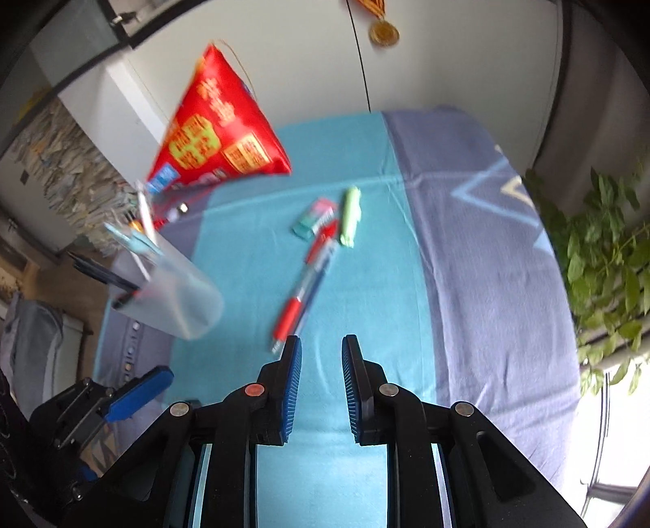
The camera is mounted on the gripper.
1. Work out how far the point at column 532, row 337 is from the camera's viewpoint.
14.9 centimetres
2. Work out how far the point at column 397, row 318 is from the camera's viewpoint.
18.9 centimetres
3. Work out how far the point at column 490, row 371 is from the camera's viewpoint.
15.0 centimetres
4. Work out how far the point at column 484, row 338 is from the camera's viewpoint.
16.3 centimetres
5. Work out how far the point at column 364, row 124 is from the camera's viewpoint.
31.5 centimetres
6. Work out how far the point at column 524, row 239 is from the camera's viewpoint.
18.5 centimetres
